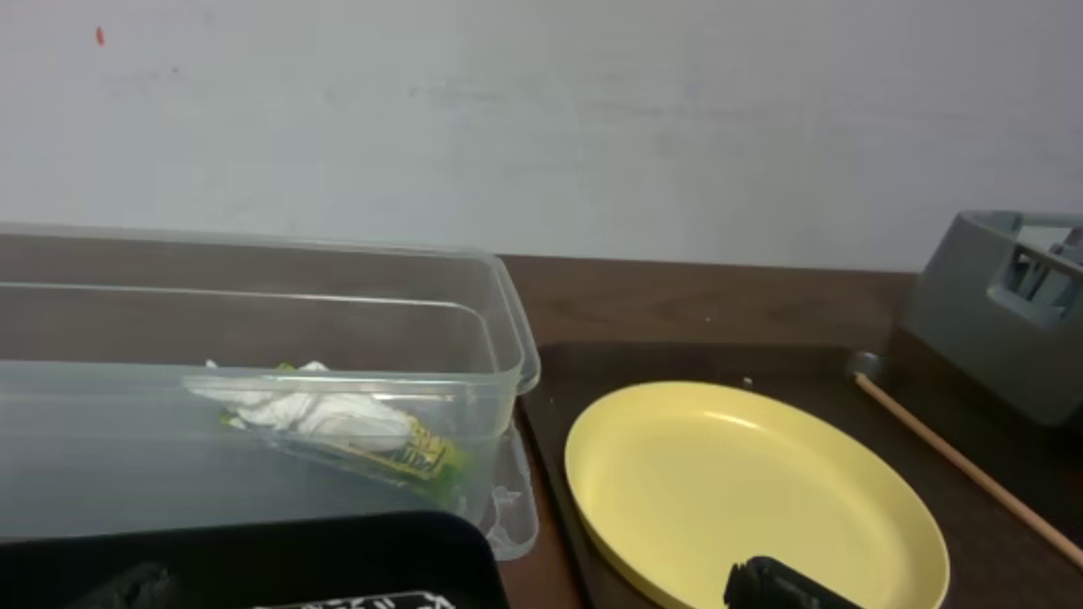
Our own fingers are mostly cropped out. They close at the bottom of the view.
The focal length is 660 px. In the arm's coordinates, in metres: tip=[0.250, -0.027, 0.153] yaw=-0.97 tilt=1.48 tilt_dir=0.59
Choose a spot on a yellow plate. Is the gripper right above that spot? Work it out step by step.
Yellow plate: at (716, 480)
Spot straight below the gripper: below the picture
Offset right in the picture ≈ 0.164 m
Offset up in the picture ≈ 0.209 m
Picture right, in the arm's axes = (cos(yaw), sin(yaw)) = (cos(-0.97), sin(-0.97)) = (0.565, -0.825)
Picture up, in the arm's axes = (-sin(yaw), cos(yaw)) = (0.825, 0.565)
Move = offset right × picture right + offset up × picture up = 0.164 × (0.565, -0.825) + 0.209 × (0.825, 0.565) = (0.265, -0.017) m
New position = tip + move = (0.250, -0.027) + (0.265, -0.017) = (0.515, -0.044) m
Length of the move = √(0.265² + (-0.017)²) = 0.266 m
Lined up (within 0.02 m)? 0.266 ≥ 0.02, so no
